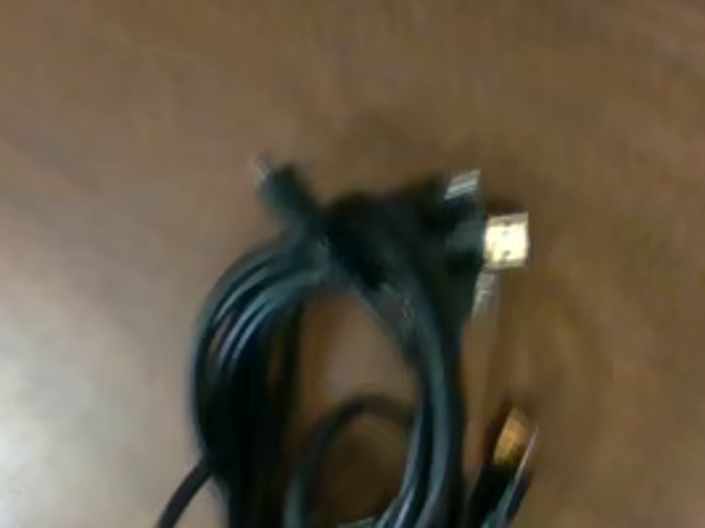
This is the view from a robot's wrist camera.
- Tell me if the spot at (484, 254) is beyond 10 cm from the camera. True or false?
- true
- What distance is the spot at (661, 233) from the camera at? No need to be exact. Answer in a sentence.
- I'd estimate 27 cm.
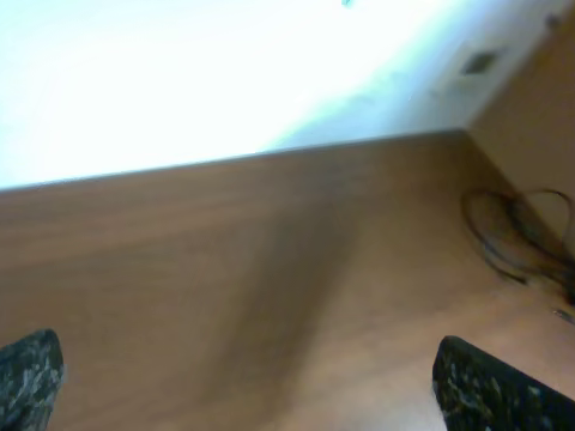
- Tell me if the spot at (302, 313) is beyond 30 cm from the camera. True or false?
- true
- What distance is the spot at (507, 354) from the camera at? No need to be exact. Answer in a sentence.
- I'd estimate 73 cm.
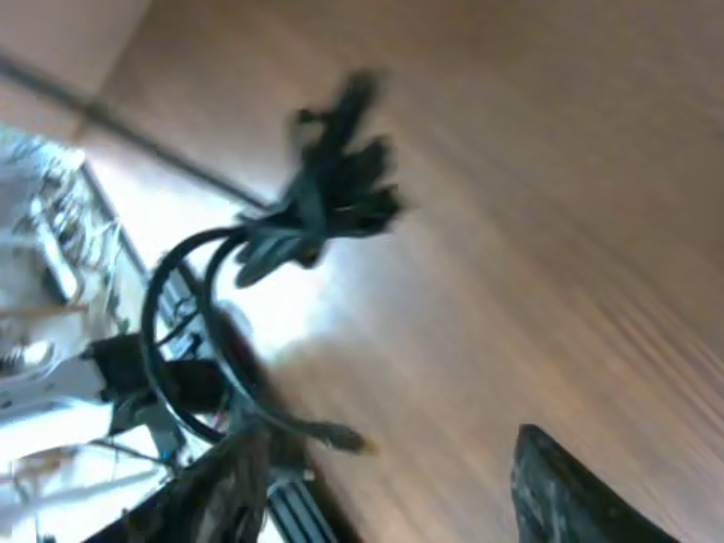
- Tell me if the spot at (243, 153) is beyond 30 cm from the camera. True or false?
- true
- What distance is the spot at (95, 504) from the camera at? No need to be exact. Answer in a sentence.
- I'd estimate 198 cm.
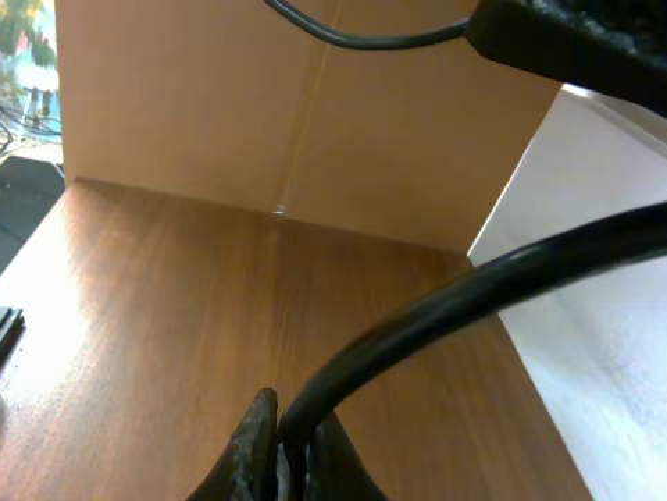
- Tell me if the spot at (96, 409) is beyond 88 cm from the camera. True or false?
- false
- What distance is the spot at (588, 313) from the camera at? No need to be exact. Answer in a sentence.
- I'd estimate 67 cm.
